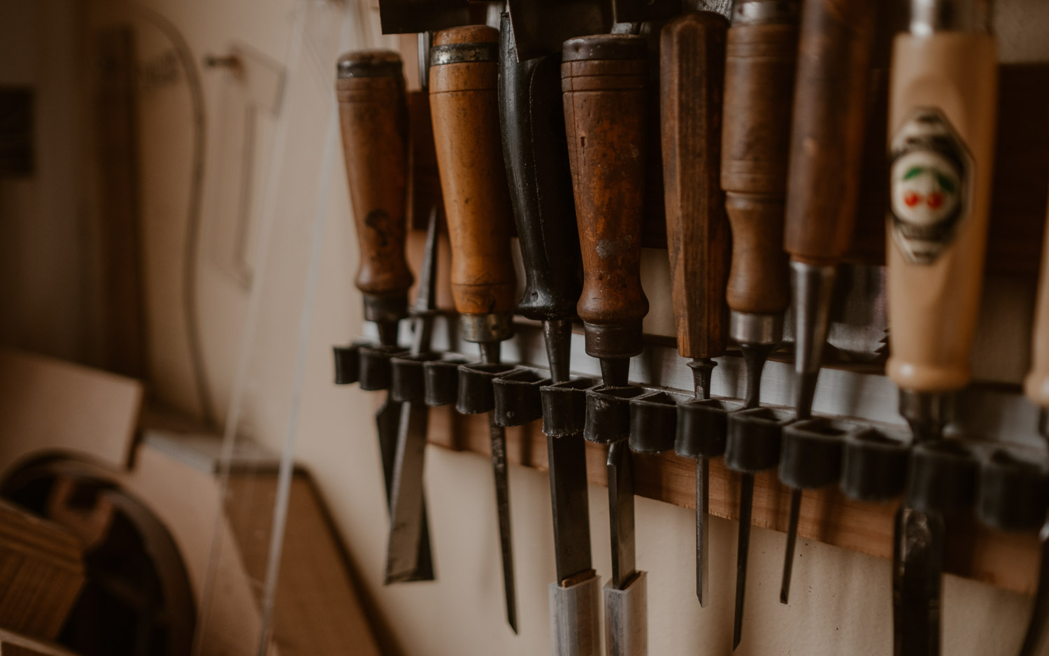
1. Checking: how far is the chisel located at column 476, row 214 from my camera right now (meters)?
0.420 meters or so.
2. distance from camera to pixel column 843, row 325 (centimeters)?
I'd estimate 37.0 centimeters.
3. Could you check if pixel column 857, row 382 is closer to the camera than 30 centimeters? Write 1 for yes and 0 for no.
0
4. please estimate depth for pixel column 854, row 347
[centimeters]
It's 36.9 centimeters away.
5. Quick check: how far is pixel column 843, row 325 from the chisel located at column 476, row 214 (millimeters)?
I get 156 millimeters.
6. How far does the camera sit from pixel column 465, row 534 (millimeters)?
Approximately 570 millimeters.
